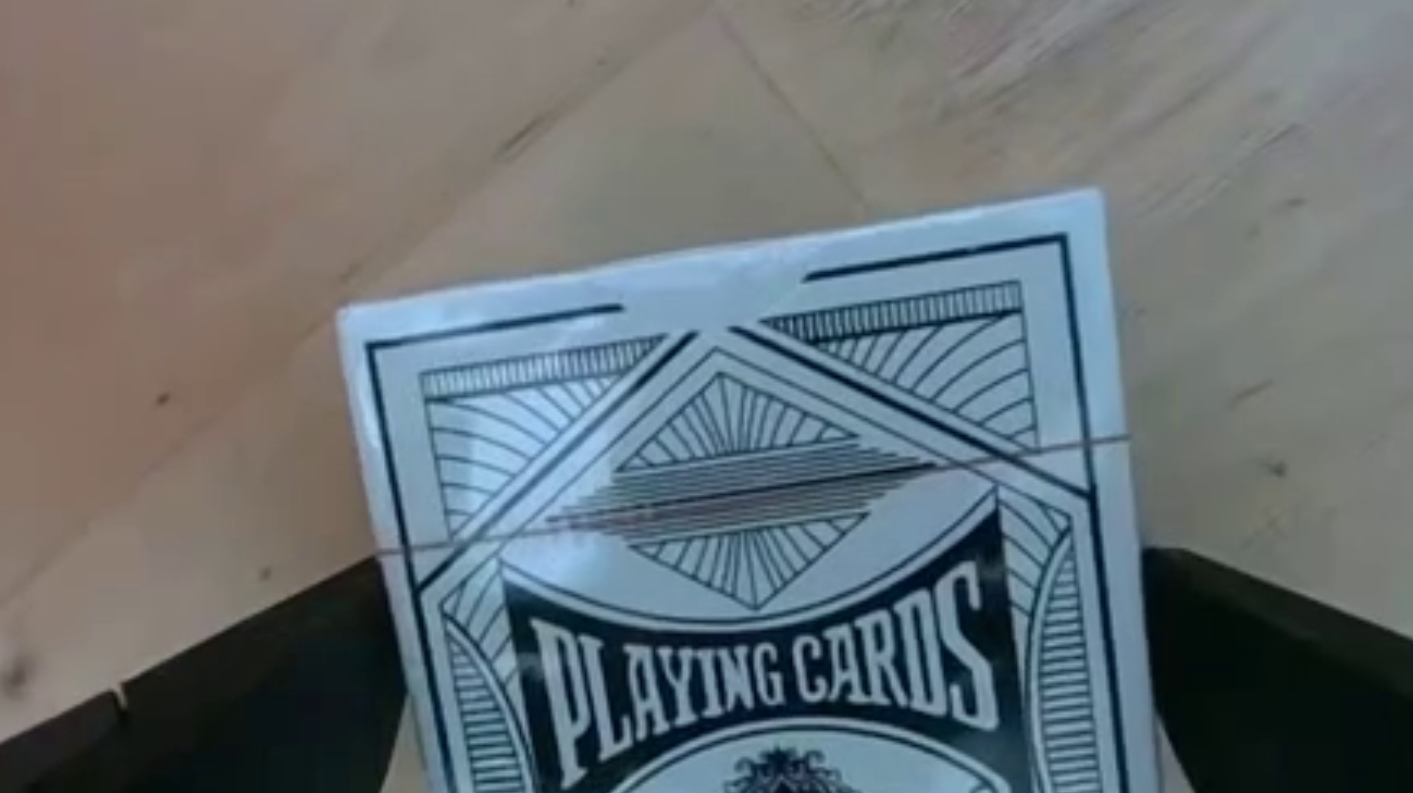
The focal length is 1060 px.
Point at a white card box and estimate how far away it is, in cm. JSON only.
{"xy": [768, 618], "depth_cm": 8.9}
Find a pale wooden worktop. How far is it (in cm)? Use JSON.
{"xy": [109, 194], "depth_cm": 10.7}
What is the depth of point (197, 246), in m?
0.107
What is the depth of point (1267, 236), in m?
0.102
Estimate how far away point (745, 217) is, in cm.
10.4
